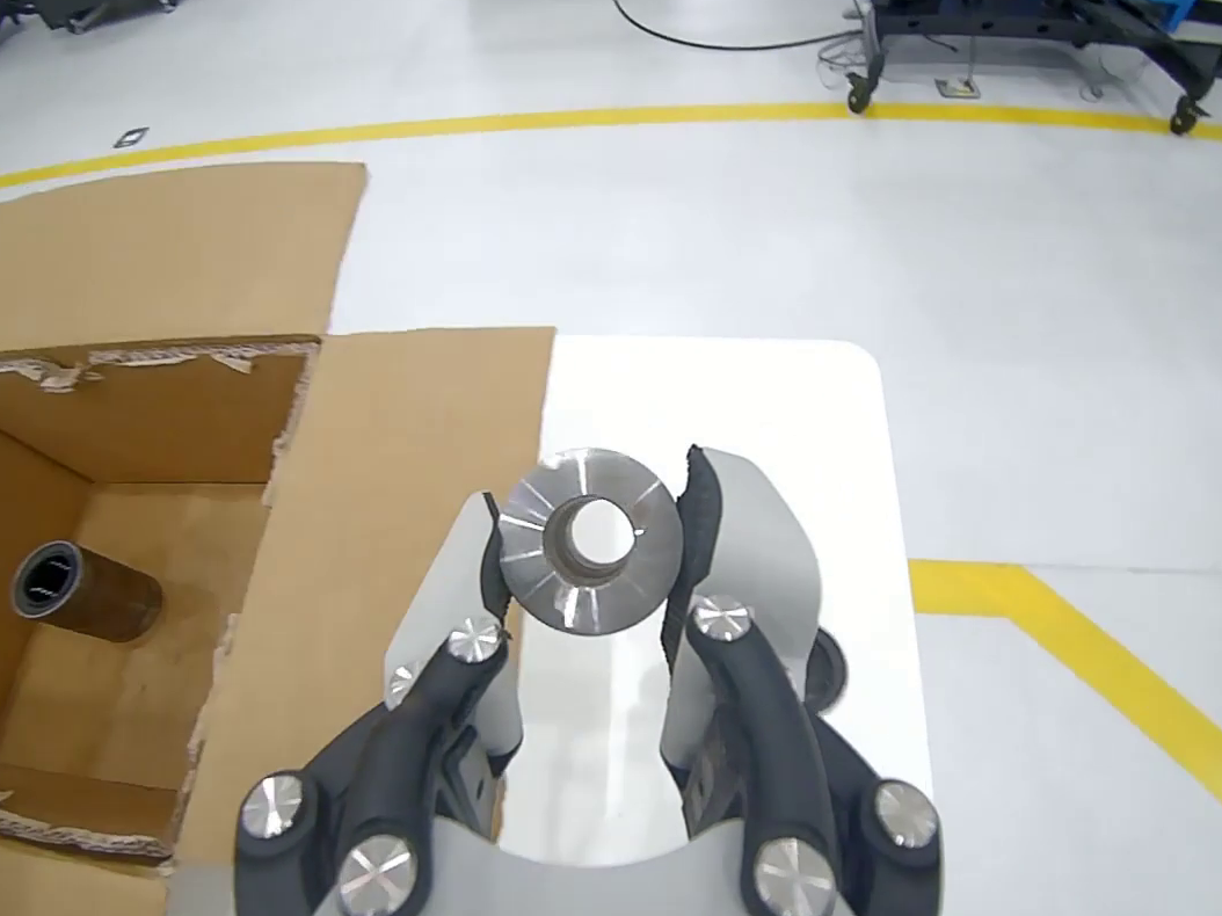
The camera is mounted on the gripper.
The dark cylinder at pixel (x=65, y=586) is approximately 2 inches in width.
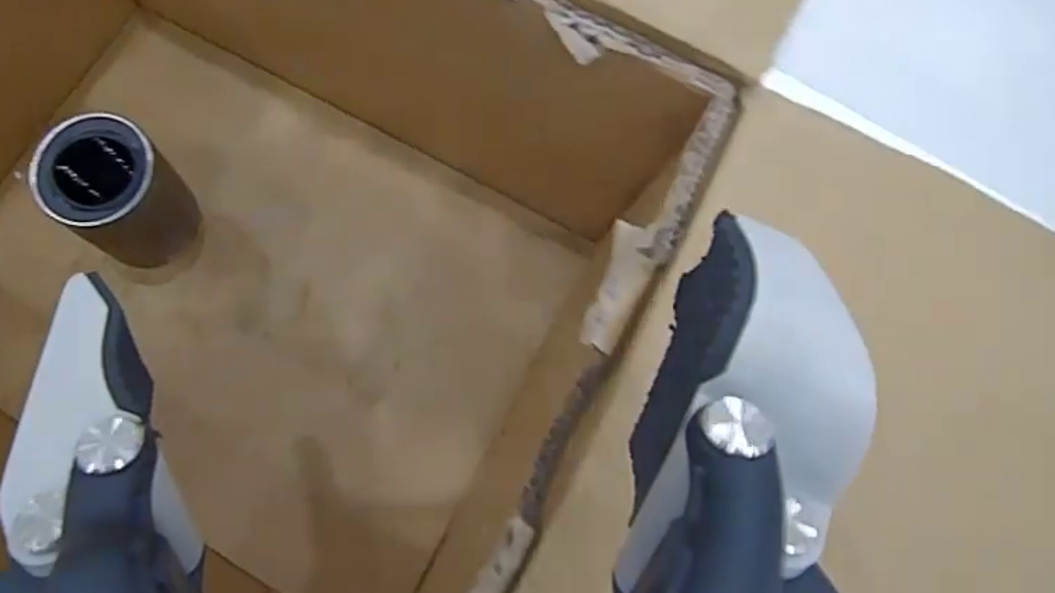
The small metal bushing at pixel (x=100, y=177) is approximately 2 inches in width.
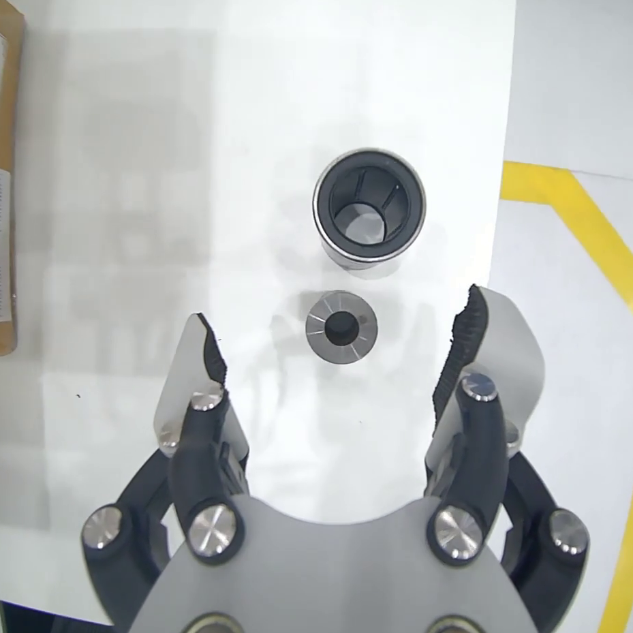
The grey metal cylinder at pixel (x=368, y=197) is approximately 2 inches in width.
